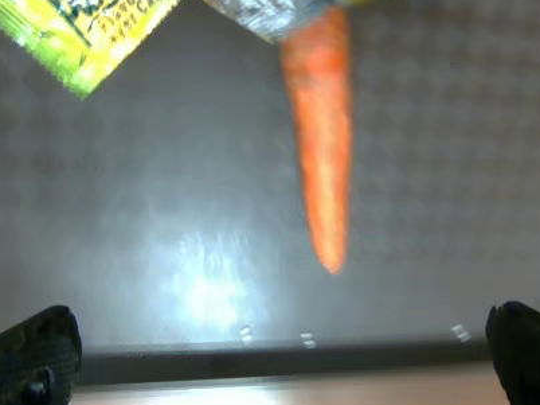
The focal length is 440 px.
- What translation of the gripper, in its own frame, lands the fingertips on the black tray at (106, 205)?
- Left 7.9 cm; down 2.8 cm; forward 10.0 cm.
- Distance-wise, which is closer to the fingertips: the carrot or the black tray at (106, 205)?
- The carrot.
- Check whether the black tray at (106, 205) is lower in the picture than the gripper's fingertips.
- No.
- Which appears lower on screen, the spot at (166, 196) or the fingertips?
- The fingertips.
